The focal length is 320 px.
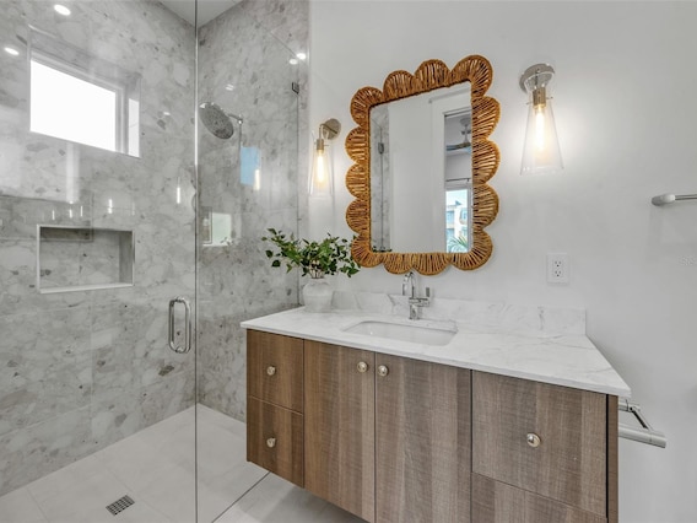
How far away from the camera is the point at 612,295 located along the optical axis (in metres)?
1.25

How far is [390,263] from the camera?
1.65 m

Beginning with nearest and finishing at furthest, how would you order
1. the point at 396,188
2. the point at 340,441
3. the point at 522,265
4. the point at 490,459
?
the point at 490,459 → the point at 340,441 → the point at 522,265 → the point at 396,188

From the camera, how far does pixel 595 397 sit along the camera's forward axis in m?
0.82

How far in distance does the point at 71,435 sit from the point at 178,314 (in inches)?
29.0

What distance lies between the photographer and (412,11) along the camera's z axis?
5.21ft

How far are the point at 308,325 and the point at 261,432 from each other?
0.53 m

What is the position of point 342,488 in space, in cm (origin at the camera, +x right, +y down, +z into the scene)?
(-3, 85, 118)

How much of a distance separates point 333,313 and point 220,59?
4.89 feet

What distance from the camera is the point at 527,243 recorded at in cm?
138

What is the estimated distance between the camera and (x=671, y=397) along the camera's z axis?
1177mm

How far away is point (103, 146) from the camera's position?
165cm

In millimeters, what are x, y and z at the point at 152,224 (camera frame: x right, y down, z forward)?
(-1167, -221, 1807)

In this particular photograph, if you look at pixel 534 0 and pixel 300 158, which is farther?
pixel 300 158

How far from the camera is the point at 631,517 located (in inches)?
48.4

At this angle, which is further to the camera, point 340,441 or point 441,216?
point 441,216

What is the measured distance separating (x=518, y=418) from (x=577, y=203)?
2.89 feet

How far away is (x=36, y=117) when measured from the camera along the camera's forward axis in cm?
139

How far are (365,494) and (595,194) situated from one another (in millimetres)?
1412

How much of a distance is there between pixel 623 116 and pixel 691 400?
103cm

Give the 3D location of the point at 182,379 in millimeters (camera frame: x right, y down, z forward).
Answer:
(-950, 674, 1740)

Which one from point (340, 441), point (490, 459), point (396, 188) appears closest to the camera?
point (490, 459)

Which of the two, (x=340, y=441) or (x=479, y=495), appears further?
(x=340, y=441)
